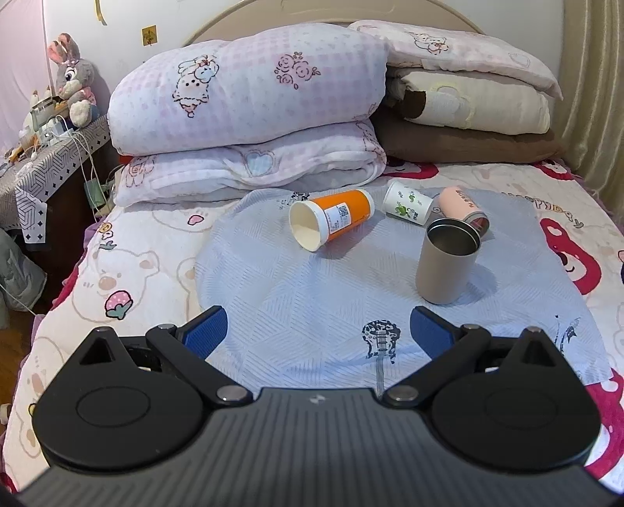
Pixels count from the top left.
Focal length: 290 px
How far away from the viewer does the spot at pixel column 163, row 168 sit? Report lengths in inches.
22.0 inches
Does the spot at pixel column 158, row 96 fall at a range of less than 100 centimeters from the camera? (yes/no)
Yes
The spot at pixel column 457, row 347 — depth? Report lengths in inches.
3.1 inches
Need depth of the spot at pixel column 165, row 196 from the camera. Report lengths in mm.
595 millimeters
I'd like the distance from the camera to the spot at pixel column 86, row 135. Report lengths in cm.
87.2 centimeters
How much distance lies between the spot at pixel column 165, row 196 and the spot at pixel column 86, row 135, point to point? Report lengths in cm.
75.2 centimeters
